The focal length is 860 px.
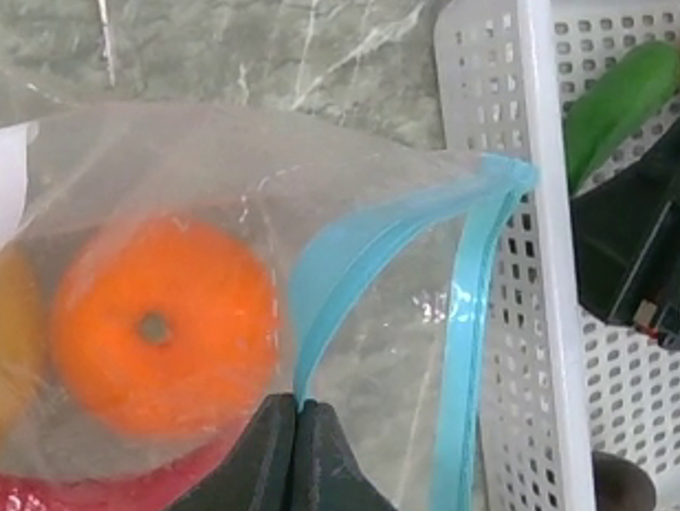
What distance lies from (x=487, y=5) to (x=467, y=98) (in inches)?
1.69

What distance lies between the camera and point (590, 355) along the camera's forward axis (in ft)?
1.48

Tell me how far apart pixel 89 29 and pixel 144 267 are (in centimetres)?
9.8

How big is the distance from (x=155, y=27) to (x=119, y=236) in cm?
9.3

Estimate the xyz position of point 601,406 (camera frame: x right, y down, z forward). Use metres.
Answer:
(0.141, 0.081, 0.458)

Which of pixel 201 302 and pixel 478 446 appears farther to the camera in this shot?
pixel 478 446

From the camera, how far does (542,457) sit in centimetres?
34.7

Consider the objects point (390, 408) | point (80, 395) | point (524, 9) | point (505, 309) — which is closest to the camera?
point (80, 395)

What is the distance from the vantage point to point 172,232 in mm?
292

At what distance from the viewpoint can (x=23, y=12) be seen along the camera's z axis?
307 mm

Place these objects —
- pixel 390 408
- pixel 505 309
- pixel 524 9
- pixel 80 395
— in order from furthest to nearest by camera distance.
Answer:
pixel 390 408 → pixel 505 309 → pixel 524 9 → pixel 80 395

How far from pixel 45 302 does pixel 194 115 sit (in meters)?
0.10

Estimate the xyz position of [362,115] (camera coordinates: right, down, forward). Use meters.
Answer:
(0.010, -0.060, 0.380)

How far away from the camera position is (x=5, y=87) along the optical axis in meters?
0.30

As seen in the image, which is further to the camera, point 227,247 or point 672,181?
point 672,181

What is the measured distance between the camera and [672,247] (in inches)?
12.84

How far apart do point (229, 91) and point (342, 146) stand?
2.03 inches

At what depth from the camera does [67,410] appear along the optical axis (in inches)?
10.46

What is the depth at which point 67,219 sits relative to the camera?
10.85 inches

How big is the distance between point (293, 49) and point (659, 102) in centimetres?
18.6

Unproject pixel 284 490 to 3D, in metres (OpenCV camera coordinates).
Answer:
(-0.007, 0.029, 0.105)

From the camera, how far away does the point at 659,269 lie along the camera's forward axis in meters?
0.33

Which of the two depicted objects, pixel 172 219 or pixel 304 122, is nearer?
pixel 172 219
